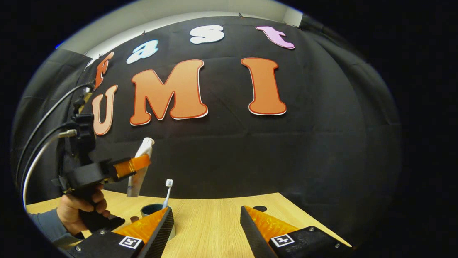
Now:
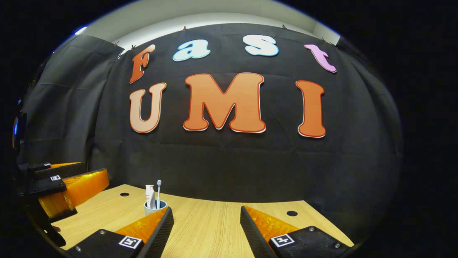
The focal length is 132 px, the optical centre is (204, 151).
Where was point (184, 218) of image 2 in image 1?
hidden
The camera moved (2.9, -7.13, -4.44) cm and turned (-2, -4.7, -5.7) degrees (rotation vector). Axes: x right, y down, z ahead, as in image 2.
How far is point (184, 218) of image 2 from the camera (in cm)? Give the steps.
In image 1: hidden, so can't triangulate
Depth by eye ≈ 45.4 cm
